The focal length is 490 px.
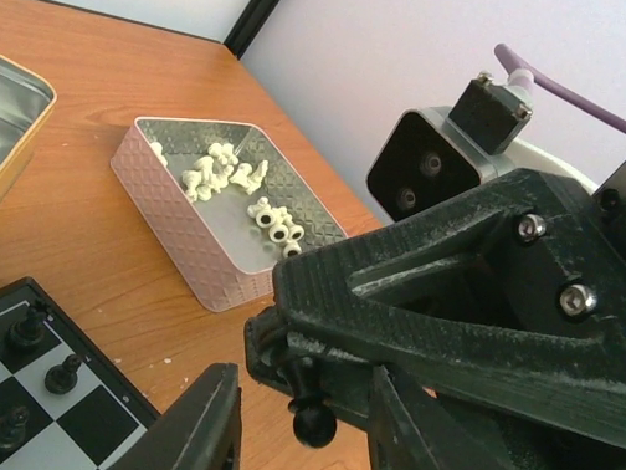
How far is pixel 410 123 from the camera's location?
0.179 meters

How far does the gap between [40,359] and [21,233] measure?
0.105 m

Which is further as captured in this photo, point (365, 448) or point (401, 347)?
point (365, 448)

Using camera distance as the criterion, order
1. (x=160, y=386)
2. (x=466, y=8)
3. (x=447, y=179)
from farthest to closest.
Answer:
(x=466, y=8) → (x=160, y=386) → (x=447, y=179)

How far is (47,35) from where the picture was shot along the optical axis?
48.6 cm

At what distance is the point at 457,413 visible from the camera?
4.53 inches

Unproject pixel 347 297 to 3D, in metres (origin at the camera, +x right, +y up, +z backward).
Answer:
(0.007, -0.012, -0.095)

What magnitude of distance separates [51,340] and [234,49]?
689 millimetres

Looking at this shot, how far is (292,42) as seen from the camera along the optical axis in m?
0.803

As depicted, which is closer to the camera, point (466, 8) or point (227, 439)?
point (227, 439)

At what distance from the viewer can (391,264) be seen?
0.347 feet

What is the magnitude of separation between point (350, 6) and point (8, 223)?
1.999 feet

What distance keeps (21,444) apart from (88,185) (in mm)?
215

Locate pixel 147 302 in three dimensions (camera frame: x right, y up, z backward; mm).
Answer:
(-118, -48, -344)

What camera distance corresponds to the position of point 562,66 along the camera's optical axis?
2.012 ft

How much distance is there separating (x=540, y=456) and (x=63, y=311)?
260 mm

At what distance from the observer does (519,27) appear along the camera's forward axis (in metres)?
0.631

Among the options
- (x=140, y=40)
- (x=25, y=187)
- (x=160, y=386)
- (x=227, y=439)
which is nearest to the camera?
(x=227, y=439)

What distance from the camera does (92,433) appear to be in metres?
0.247

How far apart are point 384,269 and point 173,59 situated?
61.2cm

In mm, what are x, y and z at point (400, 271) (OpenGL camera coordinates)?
(20, -8, -111)

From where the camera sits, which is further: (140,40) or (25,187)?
(140,40)

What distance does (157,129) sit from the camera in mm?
430
